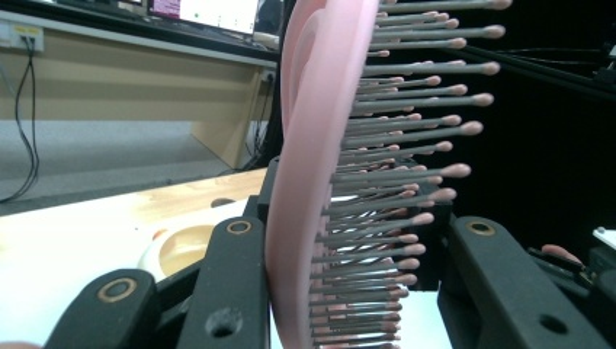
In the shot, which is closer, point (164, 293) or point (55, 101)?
point (164, 293)

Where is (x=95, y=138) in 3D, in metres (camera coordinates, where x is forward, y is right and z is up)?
(1.884, -1.281, 0.215)

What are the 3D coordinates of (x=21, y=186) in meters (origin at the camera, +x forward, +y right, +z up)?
(1.360, -1.247, -0.054)

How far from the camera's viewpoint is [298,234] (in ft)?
0.20

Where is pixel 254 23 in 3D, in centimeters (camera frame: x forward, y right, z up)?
(203.4, -34.3, 97.4)

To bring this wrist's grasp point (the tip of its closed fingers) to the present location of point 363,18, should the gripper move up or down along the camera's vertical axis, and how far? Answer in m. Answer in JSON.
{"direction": "up", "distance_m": 0.030}

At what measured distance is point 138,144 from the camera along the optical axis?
1.98 m

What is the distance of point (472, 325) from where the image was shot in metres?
0.07

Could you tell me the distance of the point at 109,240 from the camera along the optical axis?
1.141 feet

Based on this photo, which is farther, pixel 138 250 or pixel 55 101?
pixel 55 101

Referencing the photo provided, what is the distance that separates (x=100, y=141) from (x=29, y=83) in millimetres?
760

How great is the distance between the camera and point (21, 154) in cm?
153.9

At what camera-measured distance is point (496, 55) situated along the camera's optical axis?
40.16 inches

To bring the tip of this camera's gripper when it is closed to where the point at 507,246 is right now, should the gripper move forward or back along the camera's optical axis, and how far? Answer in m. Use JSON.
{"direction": "back", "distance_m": 0.046}

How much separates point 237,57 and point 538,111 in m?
1.37

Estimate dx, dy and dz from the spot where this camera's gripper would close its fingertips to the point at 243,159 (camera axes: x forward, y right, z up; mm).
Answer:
(1935, -428, 101)

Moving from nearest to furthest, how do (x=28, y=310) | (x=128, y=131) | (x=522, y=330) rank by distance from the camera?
(x=522, y=330) → (x=28, y=310) → (x=128, y=131)

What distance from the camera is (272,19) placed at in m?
2.10

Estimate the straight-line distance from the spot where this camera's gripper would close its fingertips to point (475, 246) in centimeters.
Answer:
5.4

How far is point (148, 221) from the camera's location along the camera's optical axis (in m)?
0.40

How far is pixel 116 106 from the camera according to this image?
1399 mm

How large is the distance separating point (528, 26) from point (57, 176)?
79.50 inches

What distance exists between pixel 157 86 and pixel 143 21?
12.15 inches

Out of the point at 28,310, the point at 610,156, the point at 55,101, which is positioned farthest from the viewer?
the point at 55,101

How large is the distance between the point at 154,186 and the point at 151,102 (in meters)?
0.43

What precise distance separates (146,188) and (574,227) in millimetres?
1787
